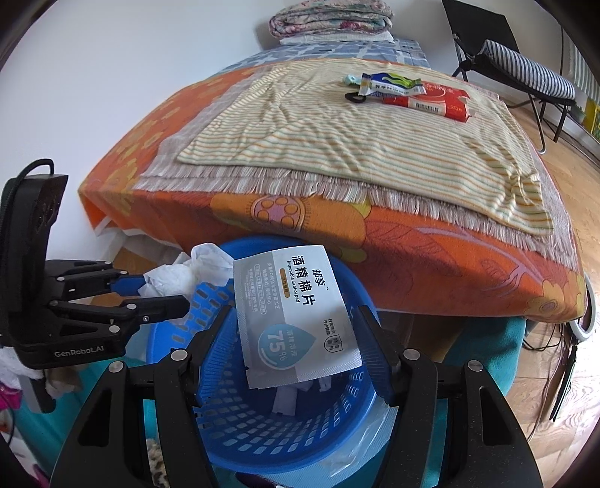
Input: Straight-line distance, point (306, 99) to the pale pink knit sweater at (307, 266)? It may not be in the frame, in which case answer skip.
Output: skip
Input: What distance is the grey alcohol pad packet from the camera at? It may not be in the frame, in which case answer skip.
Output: approximately 0.12 m
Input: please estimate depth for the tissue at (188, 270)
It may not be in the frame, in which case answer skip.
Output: approximately 0.17 m
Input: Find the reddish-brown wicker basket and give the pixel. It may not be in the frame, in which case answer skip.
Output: skip
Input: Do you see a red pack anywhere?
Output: yep
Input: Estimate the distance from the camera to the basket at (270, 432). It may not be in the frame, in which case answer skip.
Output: approximately 0.24 m
